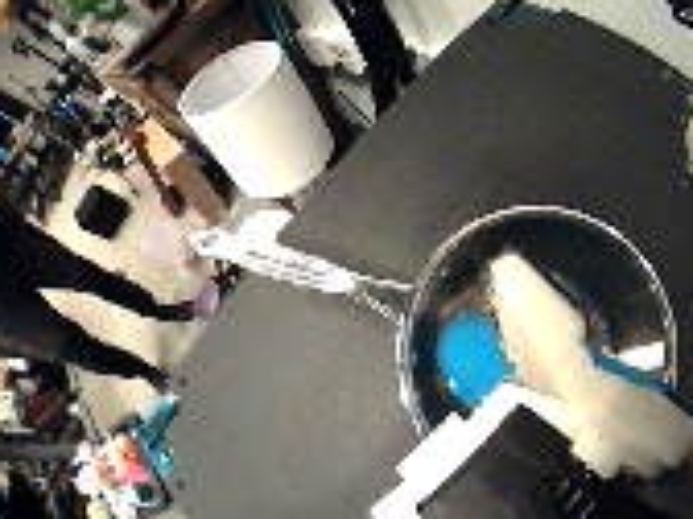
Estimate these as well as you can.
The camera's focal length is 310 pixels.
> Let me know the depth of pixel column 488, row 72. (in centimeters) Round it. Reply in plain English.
Measured from the camera, pixel column 488, row 72 is 37 centimeters away.
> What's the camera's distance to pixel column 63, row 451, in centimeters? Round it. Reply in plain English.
Along the camera's viewing axis, pixel column 63, row 451 is 121 centimeters out.
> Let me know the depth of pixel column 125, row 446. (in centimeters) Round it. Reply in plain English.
The z-distance from the camera to pixel column 125, row 446 is 89 centimeters.
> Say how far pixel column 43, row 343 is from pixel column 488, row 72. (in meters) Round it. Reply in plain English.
The distance of pixel column 43, row 343 from pixel column 488, row 72 is about 1.32 meters.
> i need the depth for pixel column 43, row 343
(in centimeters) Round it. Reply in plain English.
The z-distance from the camera to pixel column 43, row 343 is 72 centimeters.
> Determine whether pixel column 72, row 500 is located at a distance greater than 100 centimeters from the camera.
yes
